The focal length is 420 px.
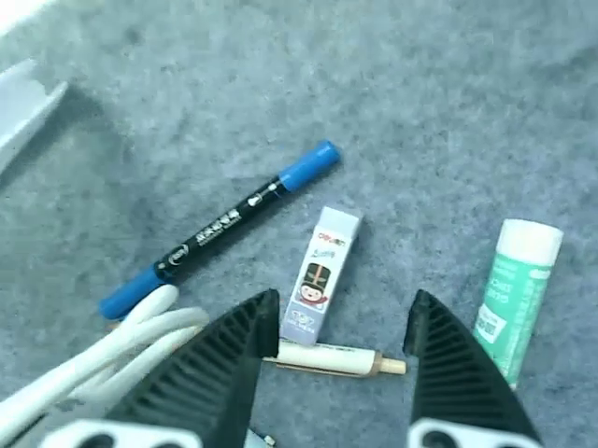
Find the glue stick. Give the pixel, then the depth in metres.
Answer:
[513,280], 0.148 metres

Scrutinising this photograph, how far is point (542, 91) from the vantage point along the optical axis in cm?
15.3

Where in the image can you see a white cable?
[84, 374]

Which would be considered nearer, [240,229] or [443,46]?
[443,46]

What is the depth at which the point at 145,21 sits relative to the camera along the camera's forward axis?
7.61 inches

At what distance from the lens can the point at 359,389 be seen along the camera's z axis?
189 mm

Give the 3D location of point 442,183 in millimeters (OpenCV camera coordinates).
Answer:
(52, -16, 166)

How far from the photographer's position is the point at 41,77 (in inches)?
8.33

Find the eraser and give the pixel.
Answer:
(320, 274)

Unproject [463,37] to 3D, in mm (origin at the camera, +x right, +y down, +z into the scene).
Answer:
(58, -70, 158)

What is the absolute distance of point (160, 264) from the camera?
0.194 meters

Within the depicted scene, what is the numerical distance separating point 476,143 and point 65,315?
0.219m

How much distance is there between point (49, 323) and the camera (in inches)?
9.06

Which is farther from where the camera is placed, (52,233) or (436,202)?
(52,233)

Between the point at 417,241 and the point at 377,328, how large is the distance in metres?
0.042

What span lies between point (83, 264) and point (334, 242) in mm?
137

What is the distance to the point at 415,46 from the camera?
16.3 cm

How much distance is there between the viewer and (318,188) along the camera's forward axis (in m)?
0.179

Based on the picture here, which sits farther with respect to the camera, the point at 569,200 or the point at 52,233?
the point at 52,233

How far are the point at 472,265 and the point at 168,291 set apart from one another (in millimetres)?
119
